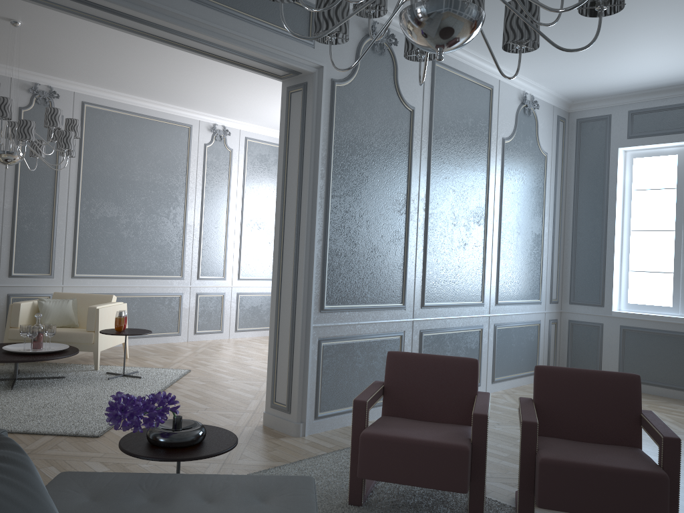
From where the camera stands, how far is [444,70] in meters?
4.48

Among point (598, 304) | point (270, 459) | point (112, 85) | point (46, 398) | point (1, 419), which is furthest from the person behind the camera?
point (112, 85)

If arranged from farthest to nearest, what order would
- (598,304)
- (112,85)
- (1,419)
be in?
(112,85)
(598,304)
(1,419)

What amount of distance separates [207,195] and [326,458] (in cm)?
471

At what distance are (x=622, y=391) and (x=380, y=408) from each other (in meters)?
1.79

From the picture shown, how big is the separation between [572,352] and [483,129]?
8.12ft

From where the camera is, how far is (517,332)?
532 centimetres

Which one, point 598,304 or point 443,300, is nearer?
point 443,300

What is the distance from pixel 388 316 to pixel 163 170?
387 centimetres

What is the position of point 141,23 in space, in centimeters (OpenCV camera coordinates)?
(-98, -109, 289)

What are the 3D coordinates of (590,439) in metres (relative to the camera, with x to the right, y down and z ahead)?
(1.09, 0.85, 2.60)

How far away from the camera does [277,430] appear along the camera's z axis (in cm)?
364

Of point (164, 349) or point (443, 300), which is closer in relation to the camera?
point (443, 300)

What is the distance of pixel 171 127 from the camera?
22.6 feet

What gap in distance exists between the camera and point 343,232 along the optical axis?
3.76 metres

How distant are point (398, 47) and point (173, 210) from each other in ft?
12.5

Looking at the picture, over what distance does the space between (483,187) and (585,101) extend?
1.78m

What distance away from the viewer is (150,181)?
6.71 meters

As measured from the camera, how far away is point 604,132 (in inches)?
225

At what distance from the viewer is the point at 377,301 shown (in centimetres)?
399

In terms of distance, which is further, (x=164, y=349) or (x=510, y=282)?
(x=164, y=349)

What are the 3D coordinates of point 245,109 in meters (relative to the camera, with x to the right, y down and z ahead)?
(-1.12, -1.58, 6.85)

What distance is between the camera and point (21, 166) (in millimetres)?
5764
